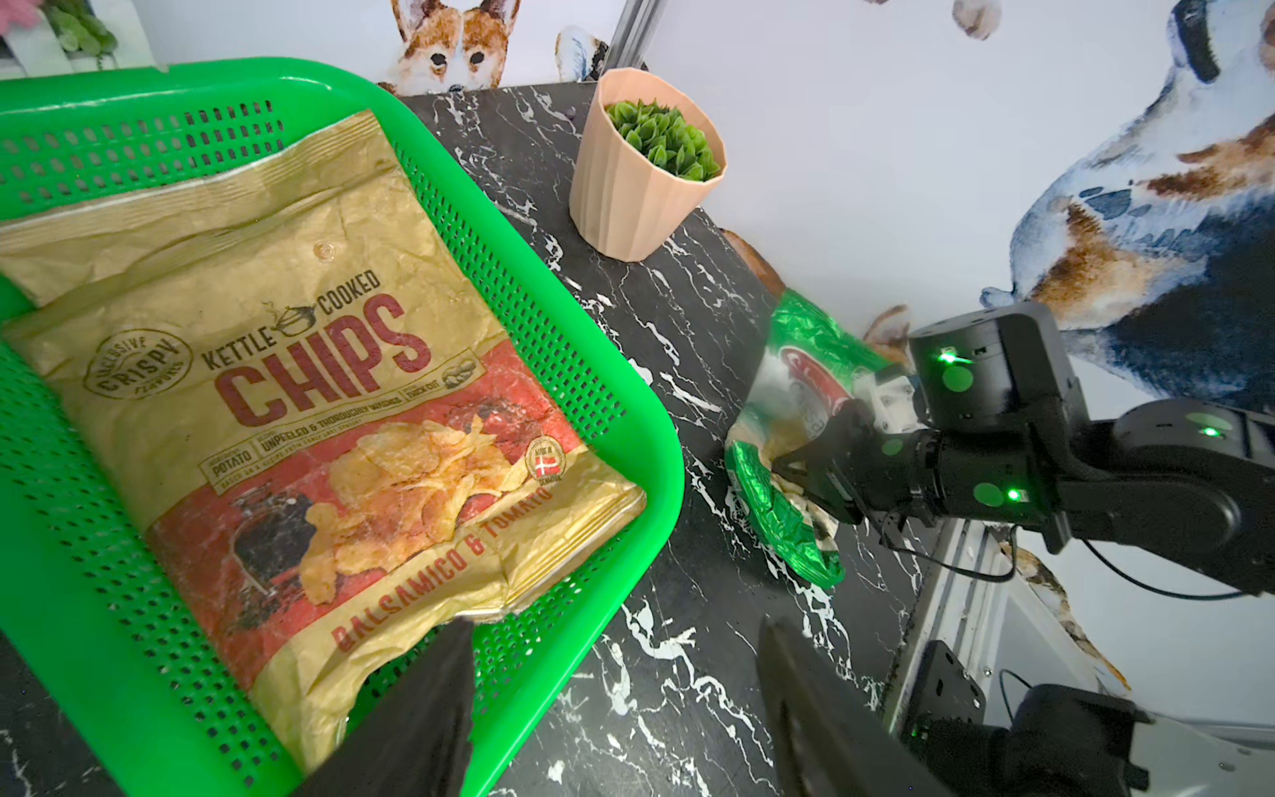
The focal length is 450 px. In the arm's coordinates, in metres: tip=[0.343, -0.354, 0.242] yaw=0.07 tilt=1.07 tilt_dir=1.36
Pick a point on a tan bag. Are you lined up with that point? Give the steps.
Tan bag: pixel (360, 483)
Where the gripper would land if lowered vertically: (458, 662)
Gap right in the image ≈ -0.072 m
Gap up in the image ≈ 0.074 m
Image right, in the arm's axes = (cos(yaw), sin(yaw)) = (cos(0.07), sin(0.07)) = (0.998, 0.070)
Image up, in the arm's axes = (-sin(yaw), cos(yaw)) = (-0.070, 0.998)
Move = gap right * image right + gap up * image up = -0.072 * (0.998, 0.070) + 0.074 * (-0.070, 0.998) = (-0.077, 0.069) m
New position = tip + move = (0.343, -0.354) + (-0.077, 0.069) = (0.266, -0.285) m
Length of the move = sqrt((-0.077)^2 + 0.069^2) = 0.103 m
Lined up (within 0.02 m)? 0.103 >= 0.02, so no
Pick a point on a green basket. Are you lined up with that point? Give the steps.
Green basket: pixel (103, 134)
Where the gripper would land if lowered vertically: (458, 662)
Gap right in the image ≈ -0.239 m
Gap up in the image ≈ 0.233 m
Image right, in the arm's axes = (cos(yaw), sin(yaw)) = (cos(0.07), sin(0.07)) = (0.998, 0.070)
Image up, in the arm's axes = (-sin(yaw), cos(yaw)) = (-0.070, 0.998)
Move = gap right * image right + gap up * image up = -0.239 * (0.998, 0.070) + 0.233 * (-0.070, 0.998) = (-0.255, 0.216) m
New position = tip + move = (0.343, -0.354) + (-0.255, 0.216) = (0.088, -0.138) m
Length of the move = sqrt((-0.255)^2 + 0.216^2) = 0.334 m
Lined up (within 0.02 m)? 0.334 >= 0.02, so no
